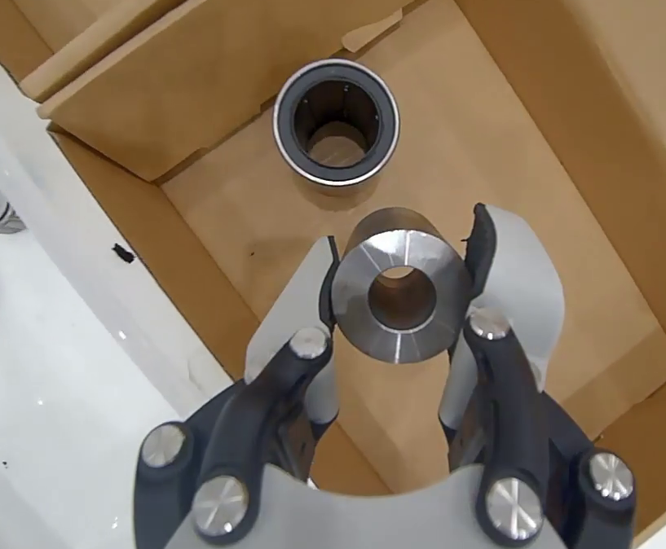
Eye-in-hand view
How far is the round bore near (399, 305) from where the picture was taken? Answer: 4.6 inches
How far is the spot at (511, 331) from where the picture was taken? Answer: 3.3 inches
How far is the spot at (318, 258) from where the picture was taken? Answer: 4.5 inches
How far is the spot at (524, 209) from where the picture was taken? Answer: 8.4 inches
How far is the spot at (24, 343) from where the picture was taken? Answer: 9.7 inches
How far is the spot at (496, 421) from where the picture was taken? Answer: 2.7 inches
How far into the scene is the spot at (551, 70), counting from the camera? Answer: 6.5 inches
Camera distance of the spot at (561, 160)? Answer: 8.1 inches
